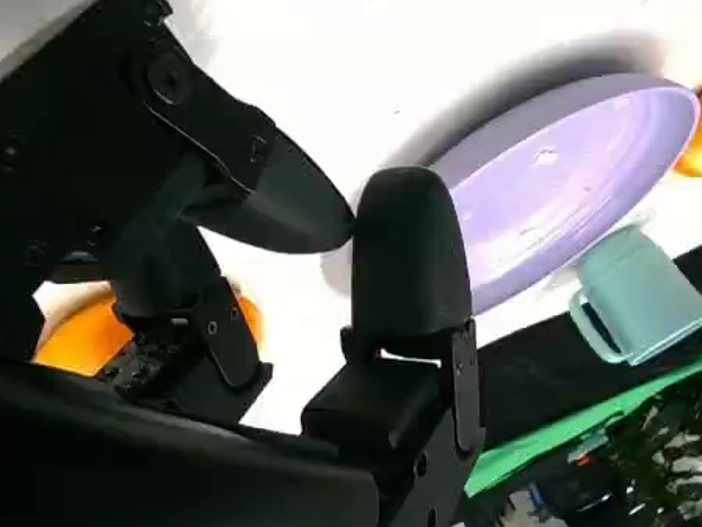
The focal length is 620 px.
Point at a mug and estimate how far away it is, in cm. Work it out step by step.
Position in the image: (640, 300)
Edge pixels: (583, 338), (675, 264)
Apparent span = sqrt((675 - 583)^2 + (338 - 264)^2) = 118 px
Physical span ≈ 9.3 cm
Distance from the camera = focal length * physical span / apparent span = 620 * 9.3 / 118 = 48.9 cm
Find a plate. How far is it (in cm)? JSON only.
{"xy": [560, 173], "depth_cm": 32.7}
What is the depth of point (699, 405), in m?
3.792
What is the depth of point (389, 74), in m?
0.199
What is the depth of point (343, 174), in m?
0.236
